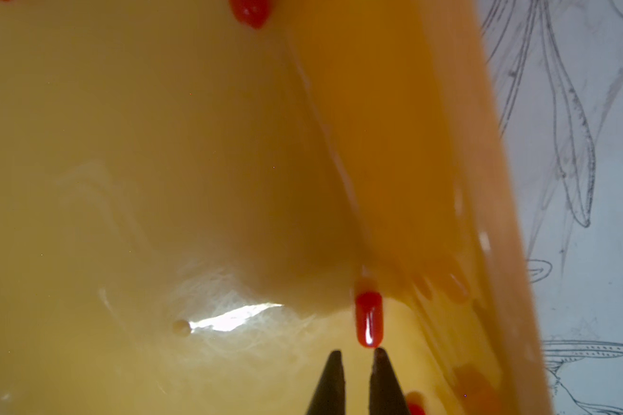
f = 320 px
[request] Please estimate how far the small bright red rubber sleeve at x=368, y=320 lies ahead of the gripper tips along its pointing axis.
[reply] 1.7 centimetres
